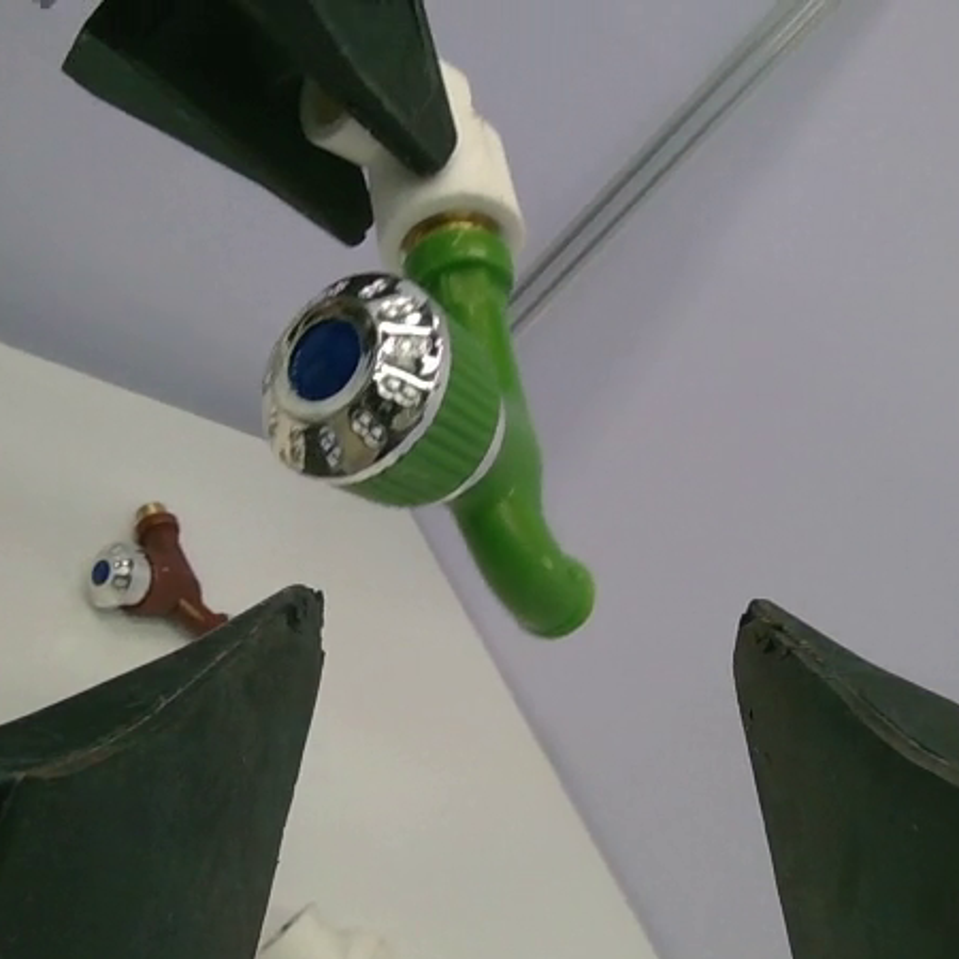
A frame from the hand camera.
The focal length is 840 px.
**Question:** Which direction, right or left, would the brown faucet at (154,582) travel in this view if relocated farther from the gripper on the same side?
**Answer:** left

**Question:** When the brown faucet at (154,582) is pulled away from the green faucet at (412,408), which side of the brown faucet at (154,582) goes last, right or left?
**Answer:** right

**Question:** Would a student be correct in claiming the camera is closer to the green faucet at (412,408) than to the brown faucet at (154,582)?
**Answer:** yes

